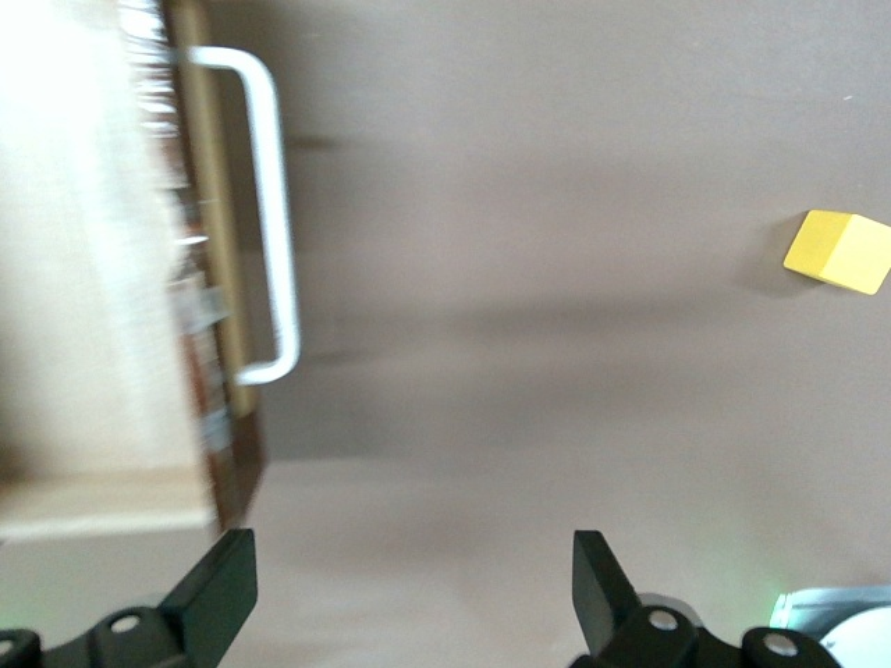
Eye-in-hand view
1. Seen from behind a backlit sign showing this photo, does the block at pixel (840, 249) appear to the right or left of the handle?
left
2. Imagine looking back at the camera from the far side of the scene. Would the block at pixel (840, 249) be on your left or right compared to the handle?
left
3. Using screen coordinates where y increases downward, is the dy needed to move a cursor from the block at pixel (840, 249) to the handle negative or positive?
negative
